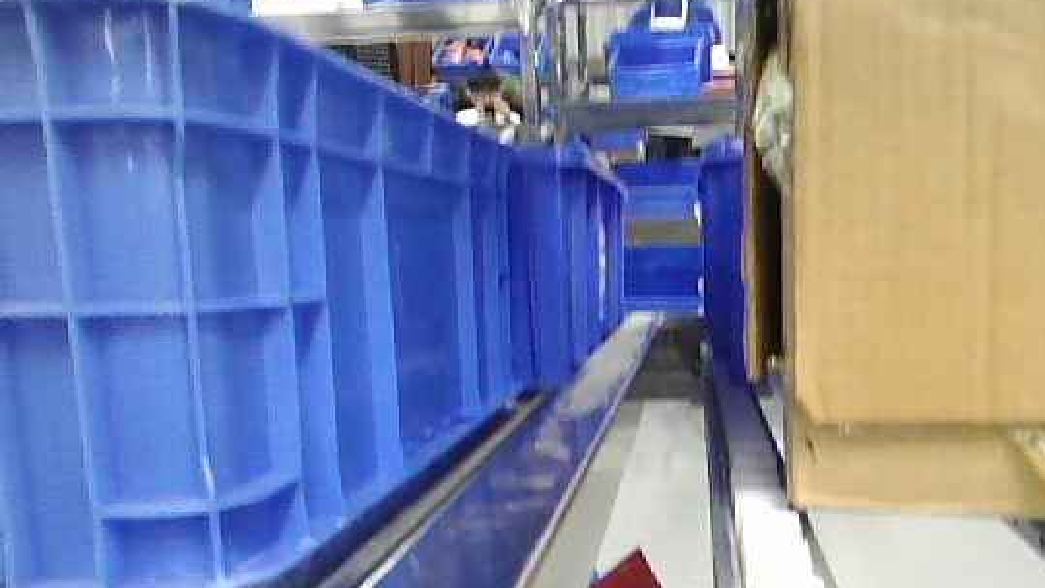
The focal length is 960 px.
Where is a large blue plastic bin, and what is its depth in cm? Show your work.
Location: (256, 243)
Opposite edges: (255, 22), (255, 583)
Size in pixels = 583 - 22 = 561 px
Real size ≈ 16.1 cm
Depth = focal length * real size / size in pixels = 960 * 16.1 / 561 = 27.6 cm
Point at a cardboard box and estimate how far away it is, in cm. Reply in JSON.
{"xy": [997, 251], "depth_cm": 33.4}
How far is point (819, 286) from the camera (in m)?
0.346
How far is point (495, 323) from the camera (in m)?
0.589
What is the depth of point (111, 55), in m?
0.243
